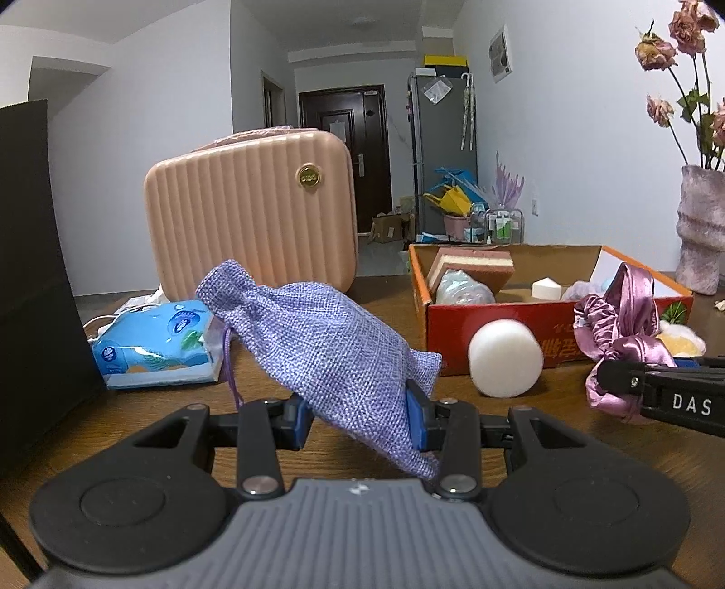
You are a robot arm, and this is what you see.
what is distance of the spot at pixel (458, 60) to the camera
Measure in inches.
96.4in
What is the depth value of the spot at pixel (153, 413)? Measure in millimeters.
261mm
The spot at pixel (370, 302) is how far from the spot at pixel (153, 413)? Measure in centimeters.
31.4cm
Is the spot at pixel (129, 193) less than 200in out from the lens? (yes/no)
yes
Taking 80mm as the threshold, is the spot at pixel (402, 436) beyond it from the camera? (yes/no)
yes
